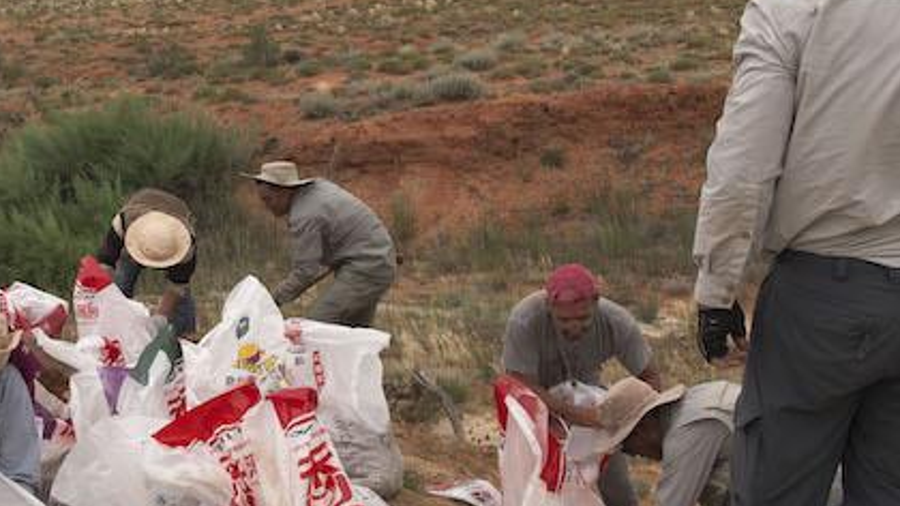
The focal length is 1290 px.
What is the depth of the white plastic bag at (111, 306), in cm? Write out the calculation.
Endpoints: (75, 277), (152, 338)
True size ~ 33.8 cm
Size in pixels = sqrt((152 - 75)**2 + (338 - 277)**2) = 98 px
Depth = focal length * true size / size in pixels = 1290 * 33.8 / 98 = 444.9 cm
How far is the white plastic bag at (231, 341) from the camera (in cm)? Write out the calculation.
Endpoints: (256, 277), (187, 405)
True size ~ 39.7 cm
Size in pixels = sqrt((256 - 187)**2 + (405 - 277)**2) = 145 px
Depth = focal length * true size / size in pixels = 1290 * 39.7 / 145 = 353.2 cm
